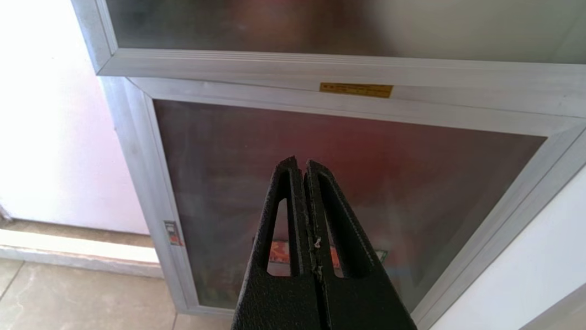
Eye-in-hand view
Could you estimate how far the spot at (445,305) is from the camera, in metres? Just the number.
0.863
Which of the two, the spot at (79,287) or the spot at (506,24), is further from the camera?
spot at (79,287)
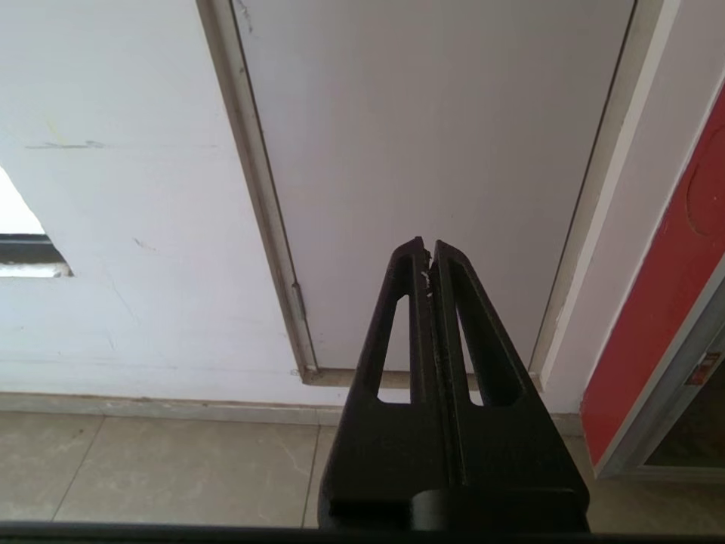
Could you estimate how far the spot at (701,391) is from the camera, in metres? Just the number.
0.776
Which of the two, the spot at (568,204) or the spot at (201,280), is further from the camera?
spot at (201,280)
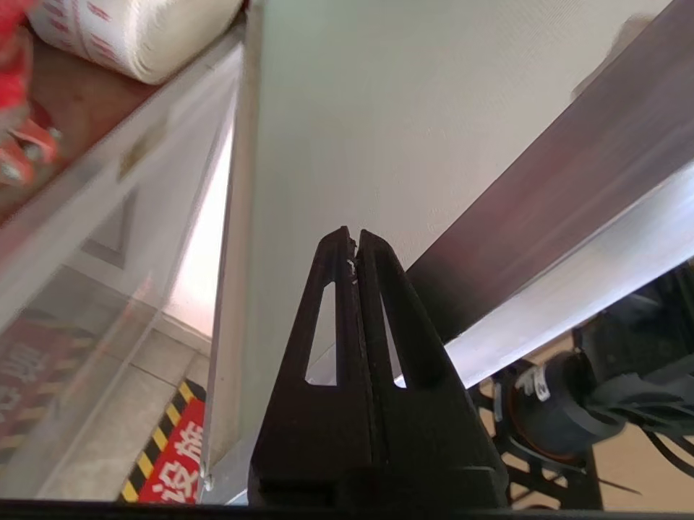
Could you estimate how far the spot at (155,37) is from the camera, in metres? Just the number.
0.424
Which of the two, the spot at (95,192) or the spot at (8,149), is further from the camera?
spot at (95,192)
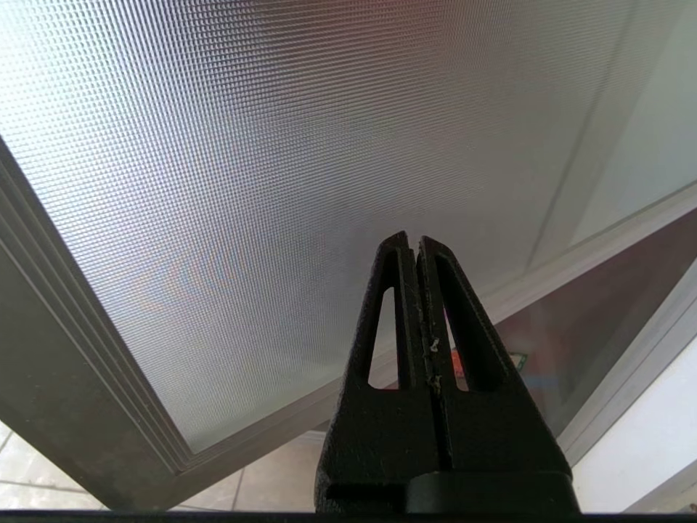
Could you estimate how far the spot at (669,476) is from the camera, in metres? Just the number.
0.660
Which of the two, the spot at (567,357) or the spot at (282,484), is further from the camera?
spot at (282,484)
